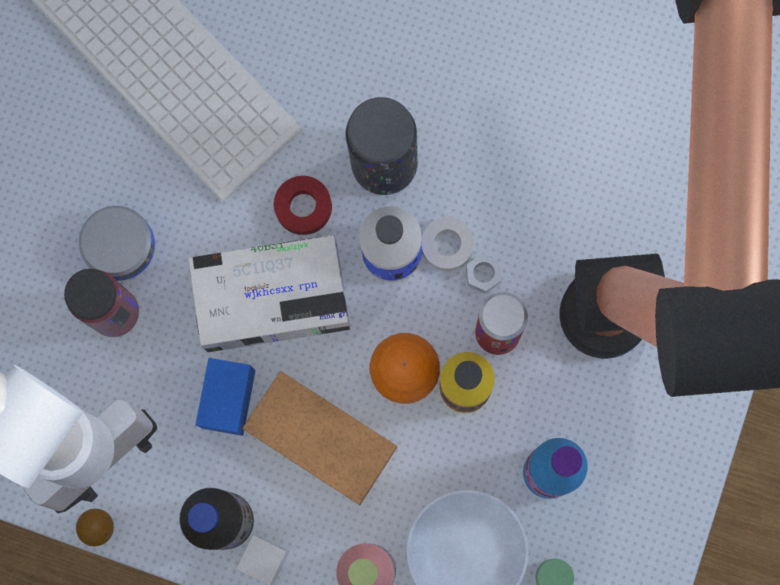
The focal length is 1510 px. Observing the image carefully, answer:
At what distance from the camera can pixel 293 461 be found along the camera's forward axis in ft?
5.61

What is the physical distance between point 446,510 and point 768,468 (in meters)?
0.94

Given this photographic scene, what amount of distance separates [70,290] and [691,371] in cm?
80.8

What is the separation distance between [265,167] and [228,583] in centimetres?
49.0

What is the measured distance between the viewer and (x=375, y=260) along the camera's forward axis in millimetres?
1677

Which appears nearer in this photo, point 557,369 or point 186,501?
point 186,501

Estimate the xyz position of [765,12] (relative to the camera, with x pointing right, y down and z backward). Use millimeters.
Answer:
(294, -219, -1179)

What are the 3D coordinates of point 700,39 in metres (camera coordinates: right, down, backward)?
(0.243, -0.198, -1.180)

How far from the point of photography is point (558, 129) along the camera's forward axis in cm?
180.3

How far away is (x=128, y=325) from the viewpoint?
174.5 centimetres

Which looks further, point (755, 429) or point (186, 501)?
point (755, 429)

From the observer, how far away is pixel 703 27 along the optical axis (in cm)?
118.2

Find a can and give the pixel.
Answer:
(500, 323)

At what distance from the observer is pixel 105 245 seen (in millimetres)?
1756

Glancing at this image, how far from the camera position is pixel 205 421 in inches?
66.87

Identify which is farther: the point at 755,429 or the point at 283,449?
the point at 755,429

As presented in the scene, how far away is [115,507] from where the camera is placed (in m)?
1.74

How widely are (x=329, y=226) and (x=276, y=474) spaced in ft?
0.98

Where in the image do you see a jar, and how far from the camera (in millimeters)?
(101, 302), 1640 millimeters
